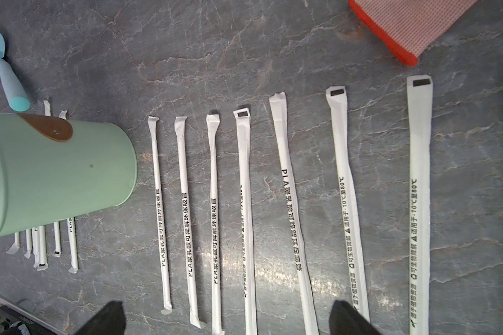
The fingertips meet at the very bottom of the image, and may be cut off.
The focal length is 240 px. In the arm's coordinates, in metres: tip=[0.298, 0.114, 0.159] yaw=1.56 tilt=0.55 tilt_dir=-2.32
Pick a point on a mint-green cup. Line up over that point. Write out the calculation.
Mint-green cup: at (2, 181)
Spot straight below the gripper: (288, 224)
Error right in the picture ≈ -0.193 m
Error up in the picture ≈ 0.040 m
Picture right, in the arm's axes = (cos(yaw), sin(yaw)) = (cos(1.56), sin(1.56)) = (0.011, 1.000)
Picture up, in the arm's axes = (-sin(yaw), cos(yaw)) = (-1.000, 0.011)
Move = error right · picture right + error up · picture up = -0.193 · (0.011, 1.000) + 0.040 · (-1.000, 0.011) = (-0.042, -0.193) m
Goal = tip + move = (0.298, 0.114) + (-0.042, -0.193) = (0.256, -0.079) m
Distance to move = √((-0.042)² + (-0.193)²) = 0.198 m
Lined up before the move (within 0.02 m)? 0.198 ≥ 0.02, so no
